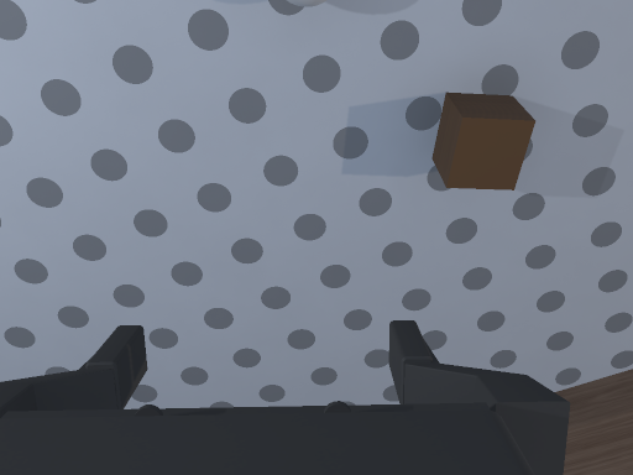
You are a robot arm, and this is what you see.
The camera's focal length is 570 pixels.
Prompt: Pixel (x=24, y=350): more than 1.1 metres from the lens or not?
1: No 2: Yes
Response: 1

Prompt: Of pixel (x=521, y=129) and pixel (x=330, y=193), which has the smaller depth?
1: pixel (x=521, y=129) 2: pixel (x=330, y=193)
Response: 1

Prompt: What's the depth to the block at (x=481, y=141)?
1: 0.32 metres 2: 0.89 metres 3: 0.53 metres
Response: 1

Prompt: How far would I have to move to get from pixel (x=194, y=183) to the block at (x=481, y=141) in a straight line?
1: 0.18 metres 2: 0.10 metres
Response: 1

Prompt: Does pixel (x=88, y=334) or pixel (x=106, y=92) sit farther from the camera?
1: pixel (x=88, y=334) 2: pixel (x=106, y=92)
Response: 1

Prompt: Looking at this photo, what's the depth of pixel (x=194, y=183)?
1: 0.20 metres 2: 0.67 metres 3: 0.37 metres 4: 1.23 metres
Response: 3

